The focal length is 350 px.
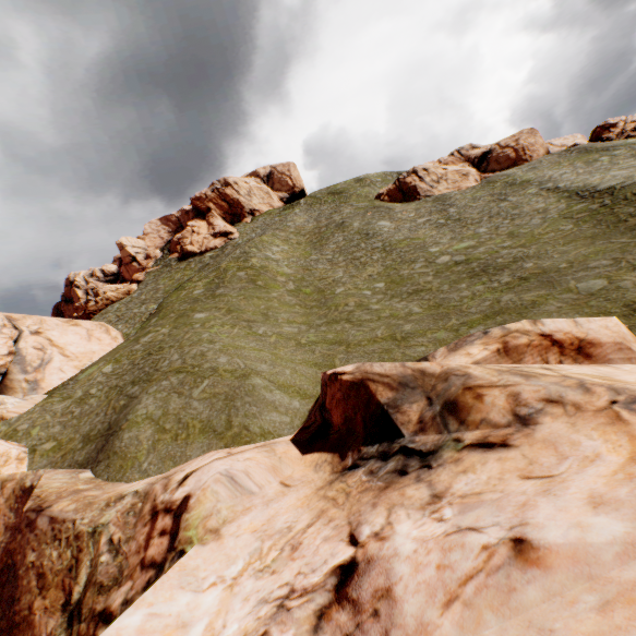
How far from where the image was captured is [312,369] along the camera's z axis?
1816cm

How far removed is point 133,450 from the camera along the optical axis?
44.7ft

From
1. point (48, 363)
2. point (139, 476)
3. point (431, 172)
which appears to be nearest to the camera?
point (139, 476)

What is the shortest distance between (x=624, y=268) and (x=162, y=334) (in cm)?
2715

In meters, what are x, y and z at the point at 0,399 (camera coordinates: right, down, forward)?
(-18.61, 4.81, 20.37)

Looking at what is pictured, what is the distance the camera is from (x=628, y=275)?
1604cm

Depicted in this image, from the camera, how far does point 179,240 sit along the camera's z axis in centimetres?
7106

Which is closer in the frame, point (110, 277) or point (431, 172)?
point (431, 172)

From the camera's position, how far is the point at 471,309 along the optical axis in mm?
20164

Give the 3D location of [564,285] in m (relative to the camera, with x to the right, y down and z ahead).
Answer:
(12.65, -1.67, 17.94)

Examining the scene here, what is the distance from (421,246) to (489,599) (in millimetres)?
33013

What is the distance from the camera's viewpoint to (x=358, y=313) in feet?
82.4

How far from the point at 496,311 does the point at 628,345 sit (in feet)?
24.4

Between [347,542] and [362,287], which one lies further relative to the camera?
[362,287]

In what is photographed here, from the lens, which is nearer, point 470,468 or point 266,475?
point 470,468

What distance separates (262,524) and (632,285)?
1783 cm

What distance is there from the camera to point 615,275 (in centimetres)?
1654

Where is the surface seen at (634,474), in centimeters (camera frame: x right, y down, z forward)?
(435, 215, 473)

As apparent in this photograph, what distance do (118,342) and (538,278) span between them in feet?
109

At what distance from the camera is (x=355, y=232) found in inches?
1790

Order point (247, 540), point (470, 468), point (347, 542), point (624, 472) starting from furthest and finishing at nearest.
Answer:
point (247, 540)
point (470, 468)
point (347, 542)
point (624, 472)

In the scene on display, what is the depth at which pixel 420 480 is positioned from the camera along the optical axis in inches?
282

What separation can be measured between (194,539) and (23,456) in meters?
14.2
